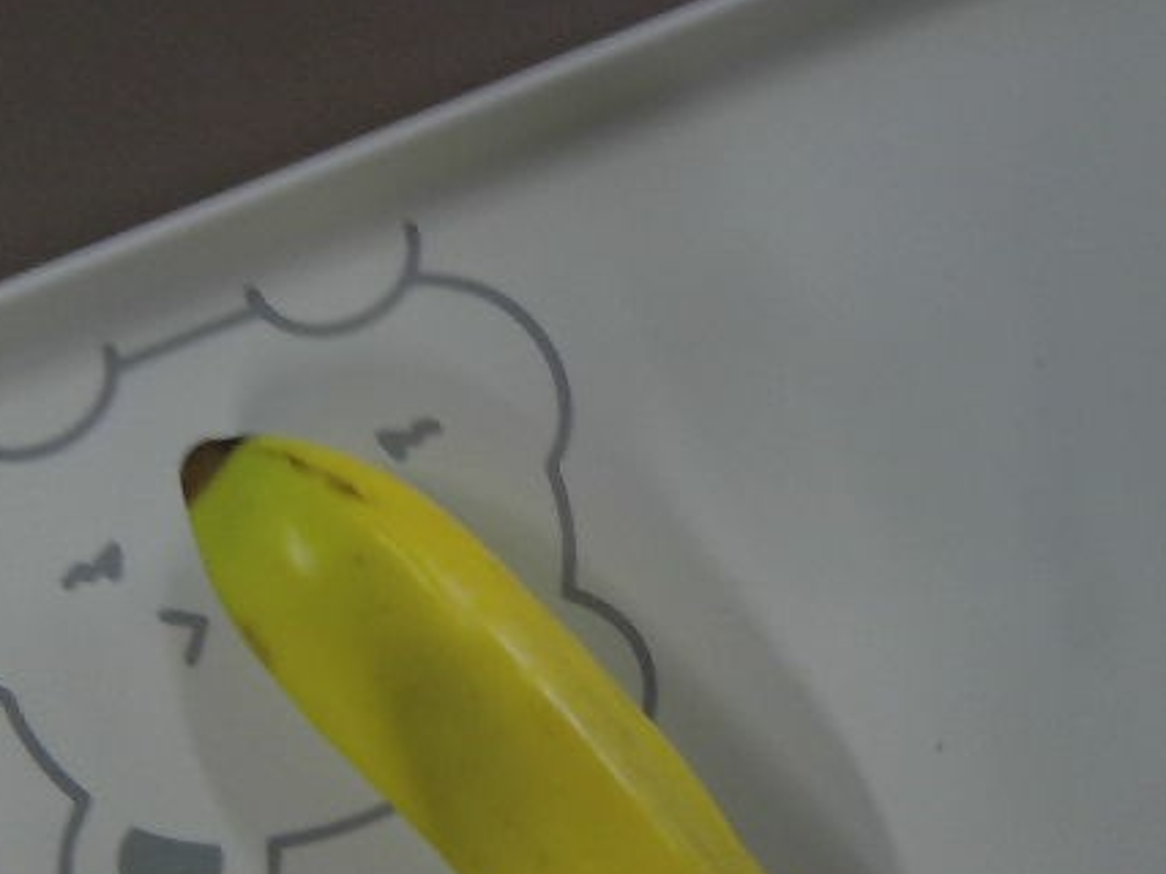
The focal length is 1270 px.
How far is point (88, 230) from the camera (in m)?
0.20
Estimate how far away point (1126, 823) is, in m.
0.20
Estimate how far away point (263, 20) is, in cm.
20.8
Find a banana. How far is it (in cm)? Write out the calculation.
Pixel: (389, 621)
Edges: (435, 848), (621, 692)
Apparent span = √((621 - 435)² + (848 - 692)²) = 243 px
Physical span ≈ 3.2 cm
Depth = focal length × physical span / apparent span = 1270 × 3.2 / 243 = 16.7 cm
